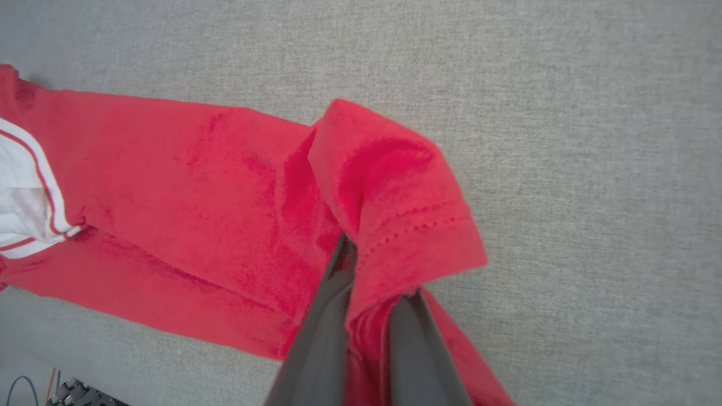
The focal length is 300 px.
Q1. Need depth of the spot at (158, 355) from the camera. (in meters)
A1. About 0.194 meters

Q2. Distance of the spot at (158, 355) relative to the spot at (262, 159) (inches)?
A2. About 6.2 inches

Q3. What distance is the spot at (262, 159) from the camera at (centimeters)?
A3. About 16.3 centimeters

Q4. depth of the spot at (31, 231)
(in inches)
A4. About 8.1 inches

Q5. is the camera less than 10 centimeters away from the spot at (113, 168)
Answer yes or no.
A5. No

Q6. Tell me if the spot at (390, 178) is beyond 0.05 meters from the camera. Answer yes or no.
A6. Yes

